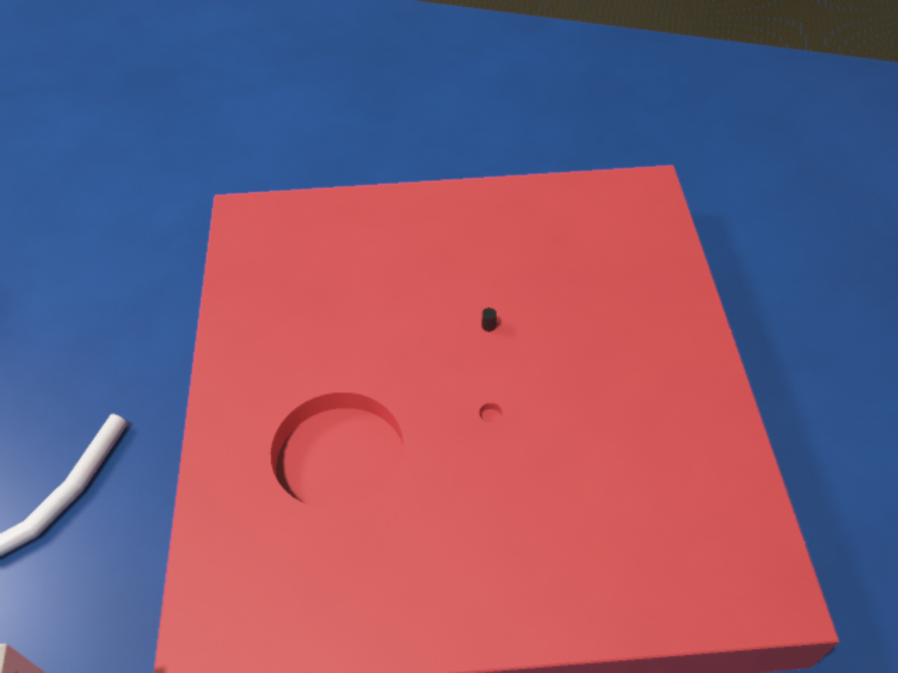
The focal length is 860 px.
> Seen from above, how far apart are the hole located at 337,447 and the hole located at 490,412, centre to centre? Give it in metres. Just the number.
0.053
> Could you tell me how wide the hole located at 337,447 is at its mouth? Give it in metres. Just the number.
0.044
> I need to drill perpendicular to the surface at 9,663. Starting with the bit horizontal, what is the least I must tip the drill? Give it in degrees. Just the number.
1
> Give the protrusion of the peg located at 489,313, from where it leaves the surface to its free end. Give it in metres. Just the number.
0.008
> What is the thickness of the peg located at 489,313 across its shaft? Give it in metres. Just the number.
0.005
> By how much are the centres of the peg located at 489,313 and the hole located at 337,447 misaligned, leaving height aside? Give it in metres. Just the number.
0.072
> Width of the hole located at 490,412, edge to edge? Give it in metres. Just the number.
0.008
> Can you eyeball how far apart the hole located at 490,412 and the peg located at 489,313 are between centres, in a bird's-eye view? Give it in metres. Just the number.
0.037
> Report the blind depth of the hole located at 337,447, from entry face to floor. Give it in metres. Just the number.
0.010
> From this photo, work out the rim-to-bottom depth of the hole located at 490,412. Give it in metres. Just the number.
0.004
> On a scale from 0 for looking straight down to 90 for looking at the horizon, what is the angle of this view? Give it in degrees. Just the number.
37
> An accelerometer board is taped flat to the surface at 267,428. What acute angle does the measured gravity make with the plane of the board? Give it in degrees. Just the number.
89
